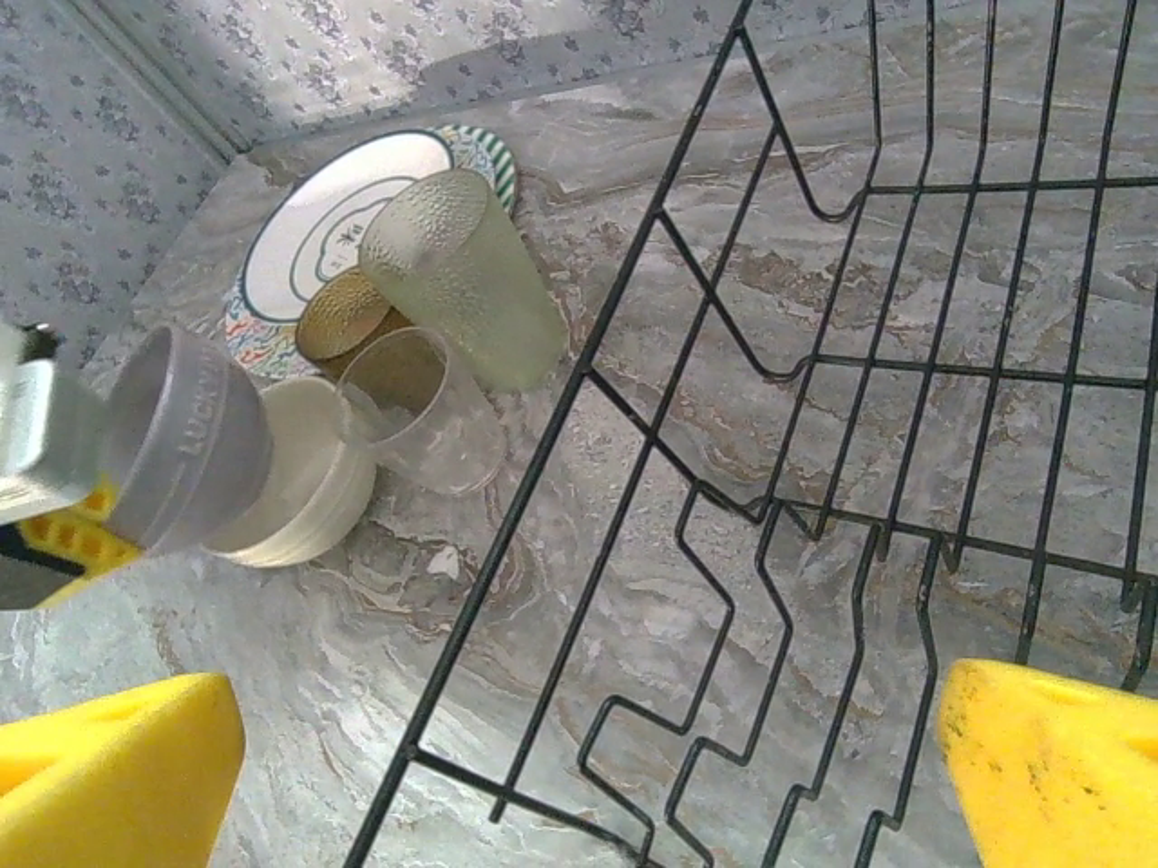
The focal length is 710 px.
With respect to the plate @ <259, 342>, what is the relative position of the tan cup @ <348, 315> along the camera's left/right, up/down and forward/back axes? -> Right 4.3 inches / up 0.0 inches / back 4.8 inches.
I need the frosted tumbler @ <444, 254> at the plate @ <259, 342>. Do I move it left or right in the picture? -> Left.
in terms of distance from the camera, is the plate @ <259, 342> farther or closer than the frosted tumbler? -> Farther.
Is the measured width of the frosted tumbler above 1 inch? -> Yes.
